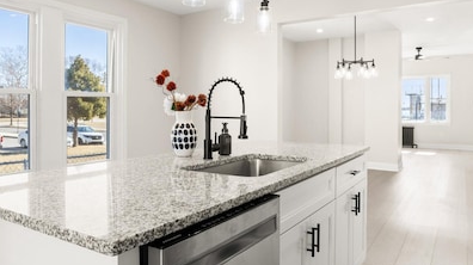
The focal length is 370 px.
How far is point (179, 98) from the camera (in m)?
2.14
